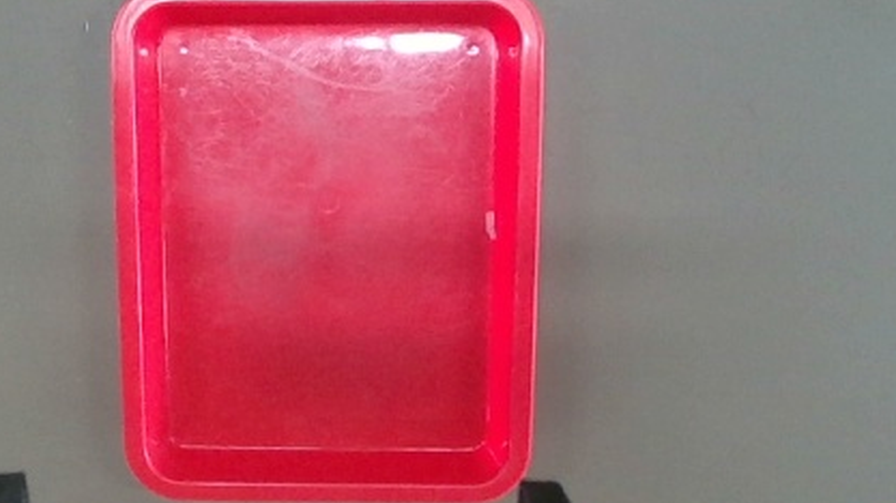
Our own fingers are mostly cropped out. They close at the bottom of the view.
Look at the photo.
How far must the fingertips go to be at the red tray located at (327,142)? Answer in a sentence.

Measured at the fingertips, my distance to the red tray located at (327,142) is 15.4 inches.

